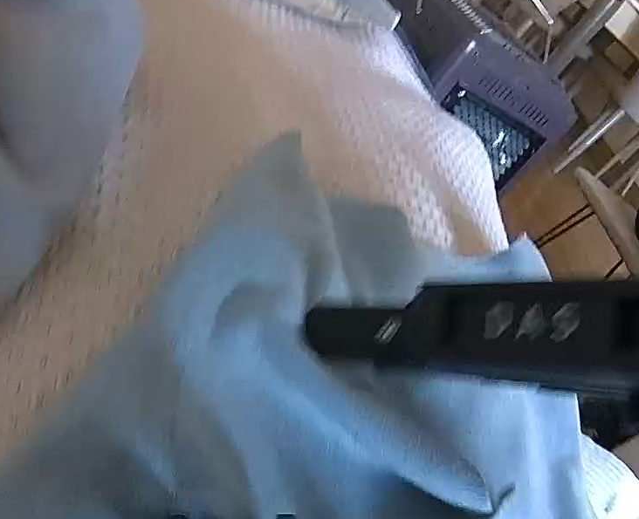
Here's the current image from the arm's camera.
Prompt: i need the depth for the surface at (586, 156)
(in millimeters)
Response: 2797

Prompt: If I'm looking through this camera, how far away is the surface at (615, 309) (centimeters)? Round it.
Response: 12

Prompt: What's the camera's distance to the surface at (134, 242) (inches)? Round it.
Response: 8

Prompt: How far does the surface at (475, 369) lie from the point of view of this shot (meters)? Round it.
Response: 0.14

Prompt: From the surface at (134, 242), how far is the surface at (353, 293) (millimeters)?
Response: 80

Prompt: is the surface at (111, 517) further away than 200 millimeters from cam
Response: No

